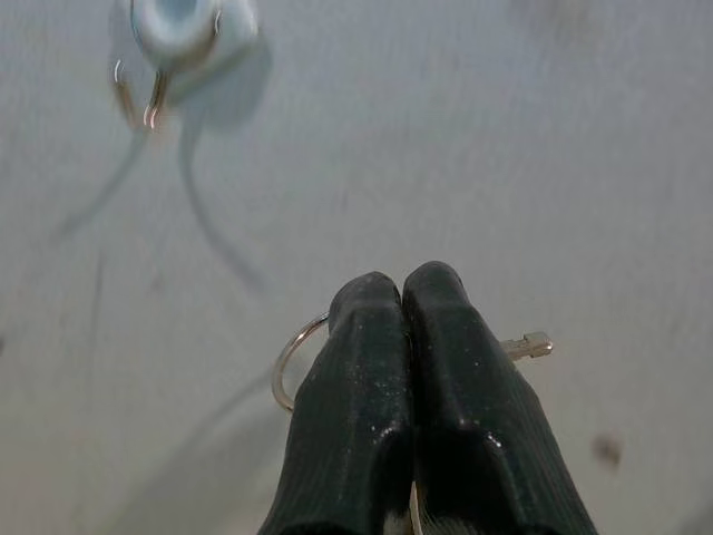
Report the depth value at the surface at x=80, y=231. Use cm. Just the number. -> 20.2
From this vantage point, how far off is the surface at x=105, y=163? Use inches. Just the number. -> 7.5
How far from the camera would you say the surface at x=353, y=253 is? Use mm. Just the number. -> 161
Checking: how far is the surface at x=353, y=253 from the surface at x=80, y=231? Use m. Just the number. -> 0.129
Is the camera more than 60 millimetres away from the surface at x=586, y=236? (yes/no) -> Yes.
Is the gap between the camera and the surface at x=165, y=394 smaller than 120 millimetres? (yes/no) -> No.
